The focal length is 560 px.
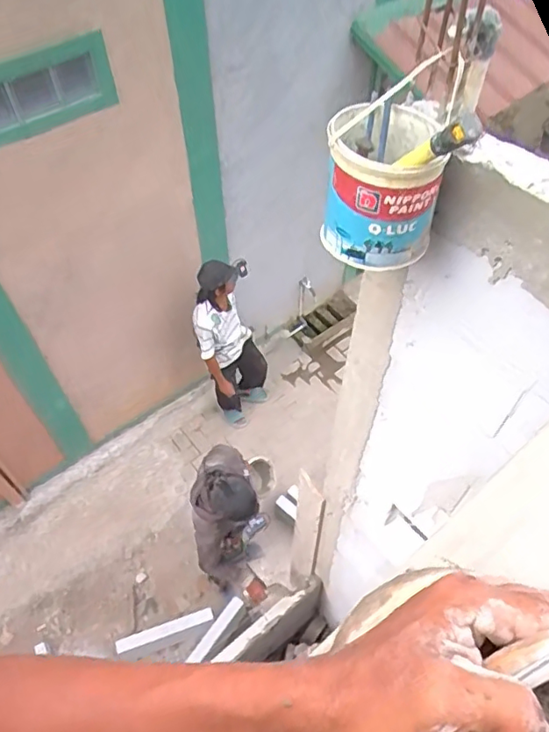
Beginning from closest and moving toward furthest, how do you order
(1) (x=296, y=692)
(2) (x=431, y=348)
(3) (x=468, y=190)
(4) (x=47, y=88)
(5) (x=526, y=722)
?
(5) (x=526, y=722), (1) (x=296, y=692), (3) (x=468, y=190), (2) (x=431, y=348), (4) (x=47, y=88)

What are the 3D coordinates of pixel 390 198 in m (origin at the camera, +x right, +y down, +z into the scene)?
(0.167, -0.240, 0.810)

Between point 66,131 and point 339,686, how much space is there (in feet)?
8.090

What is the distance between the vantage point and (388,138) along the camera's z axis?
0.912m

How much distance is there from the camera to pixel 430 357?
1240 mm

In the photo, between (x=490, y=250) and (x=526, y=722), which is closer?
(x=526, y=722)

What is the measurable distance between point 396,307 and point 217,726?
1045 mm

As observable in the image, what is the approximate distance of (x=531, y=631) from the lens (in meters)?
0.238

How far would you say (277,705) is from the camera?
0.247 metres

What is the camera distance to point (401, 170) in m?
0.784

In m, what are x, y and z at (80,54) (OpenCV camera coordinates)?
(-0.705, -1.128, 2.044)

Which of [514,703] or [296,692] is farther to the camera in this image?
[296,692]

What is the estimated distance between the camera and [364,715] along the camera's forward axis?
0.748ft

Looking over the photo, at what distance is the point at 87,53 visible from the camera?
2.029 meters

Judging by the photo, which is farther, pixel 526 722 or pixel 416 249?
pixel 416 249

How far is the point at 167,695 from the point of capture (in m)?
0.264

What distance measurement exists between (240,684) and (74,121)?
2528 millimetres

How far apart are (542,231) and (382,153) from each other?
276mm

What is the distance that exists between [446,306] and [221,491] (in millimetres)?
1739

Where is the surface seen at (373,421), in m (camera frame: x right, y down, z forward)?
(0.271, 0.153, 1.545)

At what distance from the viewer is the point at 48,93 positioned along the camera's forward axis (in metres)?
2.039

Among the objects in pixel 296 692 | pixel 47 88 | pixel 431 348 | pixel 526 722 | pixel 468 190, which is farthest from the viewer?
pixel 47 88

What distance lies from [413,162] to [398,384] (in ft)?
2.297
